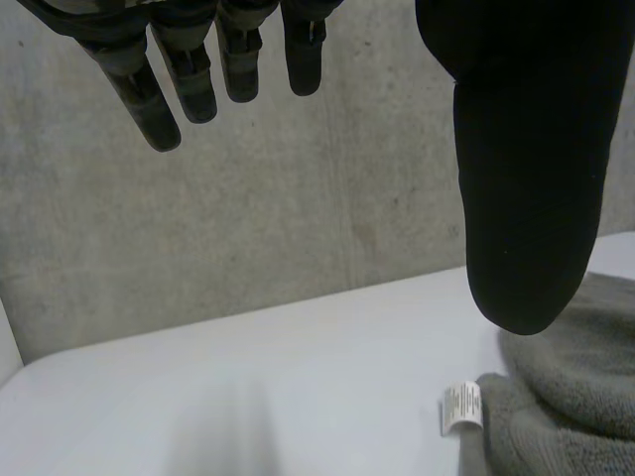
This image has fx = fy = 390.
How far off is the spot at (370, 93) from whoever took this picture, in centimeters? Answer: I'd estimate 67.6 centimeters.
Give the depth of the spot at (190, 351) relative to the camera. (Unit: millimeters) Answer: I'd say 577 millimeters.
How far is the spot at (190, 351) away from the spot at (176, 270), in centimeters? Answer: Best guess: 15.2 centimeters.
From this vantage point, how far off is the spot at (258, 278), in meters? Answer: 0.694 meters from the camera.
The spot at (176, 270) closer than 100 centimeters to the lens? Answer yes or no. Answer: yes
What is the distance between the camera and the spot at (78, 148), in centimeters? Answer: About 59.7 centimeters.
